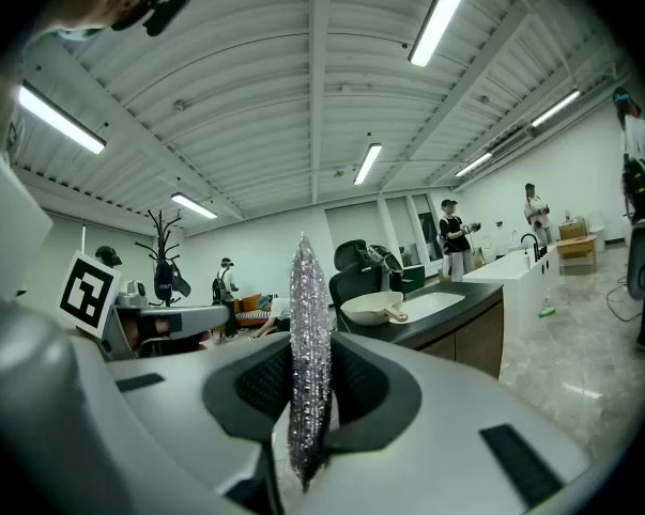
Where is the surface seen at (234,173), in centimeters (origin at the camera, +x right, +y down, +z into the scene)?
(-150.2, -144.1, 236.7)

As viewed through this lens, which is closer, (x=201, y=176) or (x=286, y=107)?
(x=286, y=107)

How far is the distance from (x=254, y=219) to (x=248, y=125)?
272.1 cm

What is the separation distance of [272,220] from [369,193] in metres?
2.742

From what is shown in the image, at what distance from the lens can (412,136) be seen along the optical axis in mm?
2253

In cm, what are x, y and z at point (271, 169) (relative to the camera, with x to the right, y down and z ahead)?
(-90.5, -156.3, 256.0)

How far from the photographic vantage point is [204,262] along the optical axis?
3.772m

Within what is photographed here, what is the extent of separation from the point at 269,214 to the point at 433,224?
192.86 inches

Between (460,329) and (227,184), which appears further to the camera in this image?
(227,184)

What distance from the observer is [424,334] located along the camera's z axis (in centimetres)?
48.7

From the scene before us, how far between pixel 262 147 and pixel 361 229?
125.06 inches

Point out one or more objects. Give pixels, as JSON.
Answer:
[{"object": "silvery scrubber", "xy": [307, 336]}]

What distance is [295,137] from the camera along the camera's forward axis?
1953mm

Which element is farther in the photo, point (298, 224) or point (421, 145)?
point (298, 224)

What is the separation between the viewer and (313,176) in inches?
114.07

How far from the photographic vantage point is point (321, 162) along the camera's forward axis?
8.919ft

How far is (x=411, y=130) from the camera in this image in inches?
83.23

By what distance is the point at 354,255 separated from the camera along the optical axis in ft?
3.568
